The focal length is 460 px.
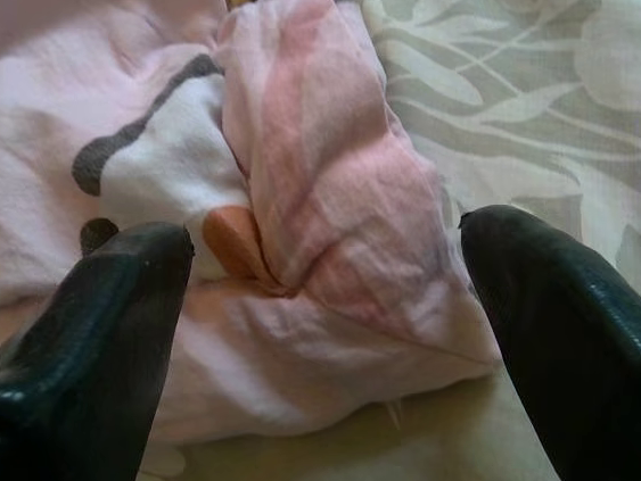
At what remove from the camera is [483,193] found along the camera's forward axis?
0.459 ft

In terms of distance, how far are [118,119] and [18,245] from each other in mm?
43

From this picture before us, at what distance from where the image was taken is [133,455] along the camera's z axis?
7.1cm

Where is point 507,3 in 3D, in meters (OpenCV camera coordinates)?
(0.071, -0.090, 0.168)

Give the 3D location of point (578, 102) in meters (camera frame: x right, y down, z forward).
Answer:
(0.083, -0.045, 0.144)

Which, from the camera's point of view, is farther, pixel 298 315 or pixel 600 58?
pixel 600 58

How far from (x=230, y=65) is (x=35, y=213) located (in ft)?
0.22

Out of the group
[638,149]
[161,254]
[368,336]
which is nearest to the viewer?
[161,254]

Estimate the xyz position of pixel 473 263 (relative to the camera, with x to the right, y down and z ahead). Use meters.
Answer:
(0.034, 0.005, 0.103)

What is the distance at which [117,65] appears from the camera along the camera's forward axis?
0.503 feet

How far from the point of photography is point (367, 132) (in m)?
0.11

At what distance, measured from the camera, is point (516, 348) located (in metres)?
0.08

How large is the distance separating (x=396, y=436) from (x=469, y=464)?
0.74 inches

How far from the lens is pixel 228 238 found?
0.373 feet

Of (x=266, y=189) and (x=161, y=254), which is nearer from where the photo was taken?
(x=161, y=254)

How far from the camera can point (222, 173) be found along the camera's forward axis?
0.378 feet

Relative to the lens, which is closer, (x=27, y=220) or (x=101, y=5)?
(x=27, y=220)

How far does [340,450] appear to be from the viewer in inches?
4.85

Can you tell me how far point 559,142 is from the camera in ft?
0.46

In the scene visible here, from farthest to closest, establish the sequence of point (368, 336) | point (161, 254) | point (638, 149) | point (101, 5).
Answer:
point (101, 5), point (638, 149), point (368, 336), point (161, 254)

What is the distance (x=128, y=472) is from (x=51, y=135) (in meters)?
0.10

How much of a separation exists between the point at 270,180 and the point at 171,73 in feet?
0.18

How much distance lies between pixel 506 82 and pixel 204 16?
0.12 m
